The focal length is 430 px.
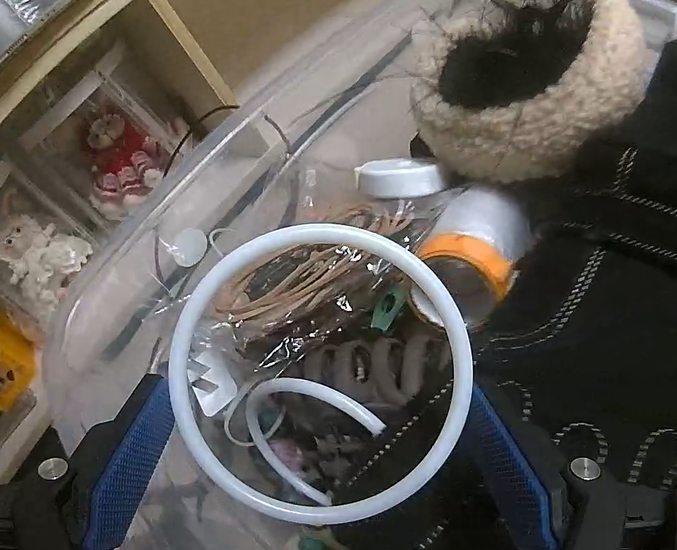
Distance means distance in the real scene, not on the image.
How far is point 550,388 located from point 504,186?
108 millimetres

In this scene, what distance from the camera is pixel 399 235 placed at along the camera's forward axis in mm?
204

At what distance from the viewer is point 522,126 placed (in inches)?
6.72

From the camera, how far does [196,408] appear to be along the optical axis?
8.19 inches

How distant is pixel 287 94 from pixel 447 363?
0.15 metres

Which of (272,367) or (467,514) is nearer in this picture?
(467,514)

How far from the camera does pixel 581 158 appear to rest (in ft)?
0.52

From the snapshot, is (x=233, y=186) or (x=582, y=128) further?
(x=233, y=186)

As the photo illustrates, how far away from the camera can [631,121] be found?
14.8 cm

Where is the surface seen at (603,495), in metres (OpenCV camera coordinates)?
(0.051, 0.042, 0.063)

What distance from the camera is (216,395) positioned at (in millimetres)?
207

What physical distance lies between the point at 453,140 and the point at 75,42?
0.35m

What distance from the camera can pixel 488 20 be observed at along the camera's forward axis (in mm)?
219

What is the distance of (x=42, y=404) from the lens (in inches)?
17.34

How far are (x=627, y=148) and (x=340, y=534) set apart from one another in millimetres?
185

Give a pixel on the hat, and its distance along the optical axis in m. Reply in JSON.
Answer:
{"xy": [526, 93], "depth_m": 0.172}

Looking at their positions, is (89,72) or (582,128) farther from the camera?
(89,72)

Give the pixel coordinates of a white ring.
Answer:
[321,374]

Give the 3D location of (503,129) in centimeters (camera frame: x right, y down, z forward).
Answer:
(7.5, -6.5, 17.7)
